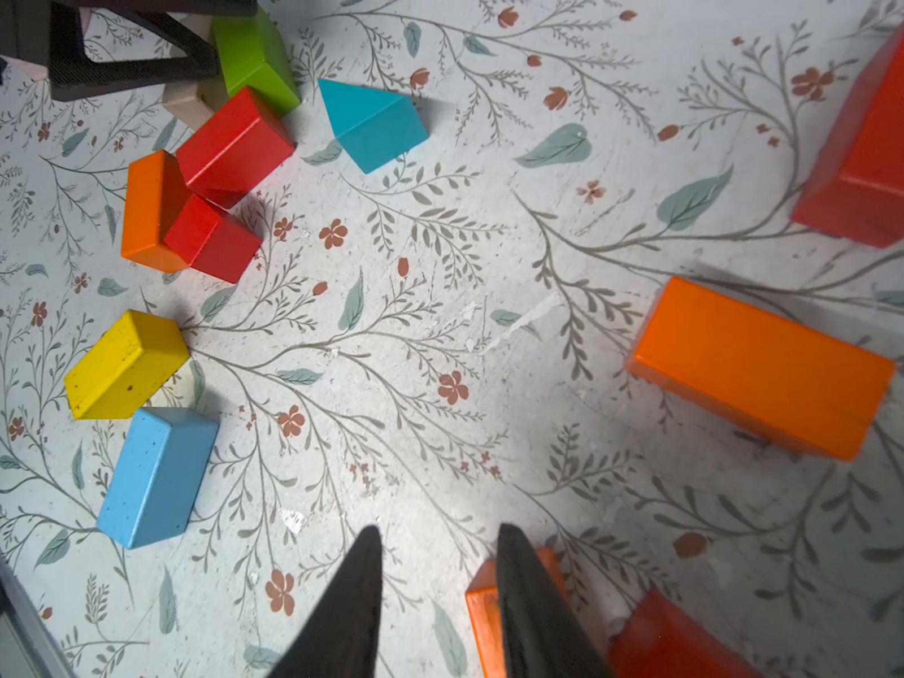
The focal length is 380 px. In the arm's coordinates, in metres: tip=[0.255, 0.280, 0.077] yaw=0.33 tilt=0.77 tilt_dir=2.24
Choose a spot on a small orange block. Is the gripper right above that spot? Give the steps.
Small orange block: pixel (478, 617)
Spot straight below the gripper: (496, 505)
Offset right in the picture ~ -0.001 m
Offset up in the picture ~ -0.028 m
Picture right, in the arm's axes = (cos(yaw), sin(yaw)) = (cos(0.33), sin(0.33)) = (0.946, 0.324)
Picture up, in the arm's axes = (-sin(yaw), cos(yaw)) = (-0.324, 0.946)
Move = offset right * picture right + offset up * picture up = -0.001 * (0.946, 0.324) + (-0.028) * (-0.324, 0.946) = (0.008, -0.027) m
New position = tip + move = (0.255, 0.280) + (0.008, -0.027) = (0.263, 0.253) m
Length of the move = sqrt(0.008**2 + (-0.027)**2) = 0.028 m
Lined up (within 0.02 m)? 0.028 >= 0.02, so no
